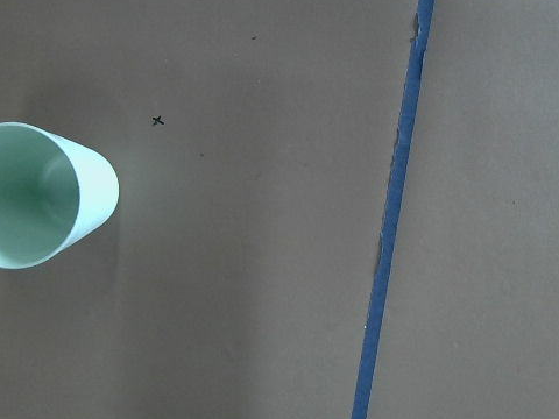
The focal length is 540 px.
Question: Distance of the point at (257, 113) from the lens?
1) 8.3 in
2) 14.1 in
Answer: 2

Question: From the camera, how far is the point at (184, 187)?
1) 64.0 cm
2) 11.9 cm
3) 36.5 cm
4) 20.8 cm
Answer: 3

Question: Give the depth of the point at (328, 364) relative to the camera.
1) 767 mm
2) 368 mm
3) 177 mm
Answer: 2

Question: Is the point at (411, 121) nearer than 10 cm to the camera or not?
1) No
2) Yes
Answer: 1

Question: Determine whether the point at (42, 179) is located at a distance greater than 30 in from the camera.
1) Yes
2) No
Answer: 2

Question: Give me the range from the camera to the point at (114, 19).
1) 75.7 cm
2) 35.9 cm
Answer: 2

